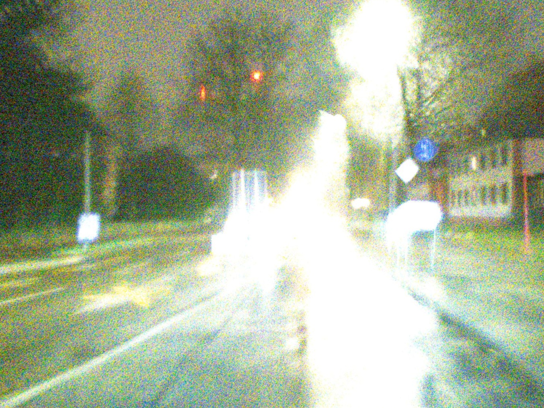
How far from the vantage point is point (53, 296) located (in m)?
11.7

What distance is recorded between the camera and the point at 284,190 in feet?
82.1

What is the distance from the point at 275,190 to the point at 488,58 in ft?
31.2

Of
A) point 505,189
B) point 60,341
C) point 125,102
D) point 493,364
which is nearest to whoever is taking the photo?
point 493,364

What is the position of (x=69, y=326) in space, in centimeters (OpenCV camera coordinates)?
(-270, 157, 871)

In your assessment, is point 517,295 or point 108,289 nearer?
point 517,295

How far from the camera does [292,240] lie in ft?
82.0

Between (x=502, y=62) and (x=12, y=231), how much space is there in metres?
22.2

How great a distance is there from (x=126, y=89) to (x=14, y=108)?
24055 mm

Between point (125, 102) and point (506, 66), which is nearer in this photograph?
point (506, 66)

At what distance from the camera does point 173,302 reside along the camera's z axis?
11.3 metres

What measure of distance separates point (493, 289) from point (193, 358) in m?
7.45

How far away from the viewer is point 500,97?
766 inches

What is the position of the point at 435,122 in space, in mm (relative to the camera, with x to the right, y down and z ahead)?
(4832, -2291, 18769)

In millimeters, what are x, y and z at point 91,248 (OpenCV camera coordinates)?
(-6824, 1614, 24690)

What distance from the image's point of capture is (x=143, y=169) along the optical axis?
5915cm

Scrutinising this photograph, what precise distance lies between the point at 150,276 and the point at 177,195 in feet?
137

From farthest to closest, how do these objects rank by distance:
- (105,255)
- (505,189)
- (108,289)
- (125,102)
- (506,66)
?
(125,102) > (505,189) > (105,255) > (506,66) > (108,289)

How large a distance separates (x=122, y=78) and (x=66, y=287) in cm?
4434

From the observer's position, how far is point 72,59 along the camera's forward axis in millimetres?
32322

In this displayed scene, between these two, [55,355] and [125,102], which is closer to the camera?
[55,355]

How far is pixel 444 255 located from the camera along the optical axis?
18454 millimetres

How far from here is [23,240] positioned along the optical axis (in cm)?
2519
